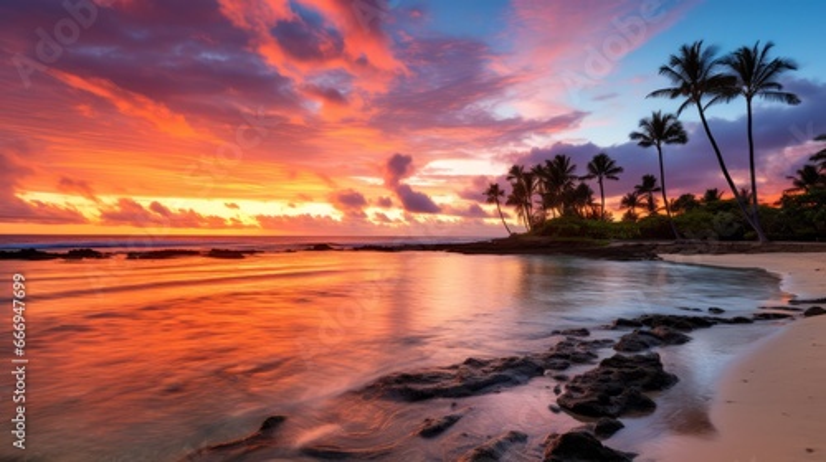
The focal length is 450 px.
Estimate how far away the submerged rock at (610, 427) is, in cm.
436.7
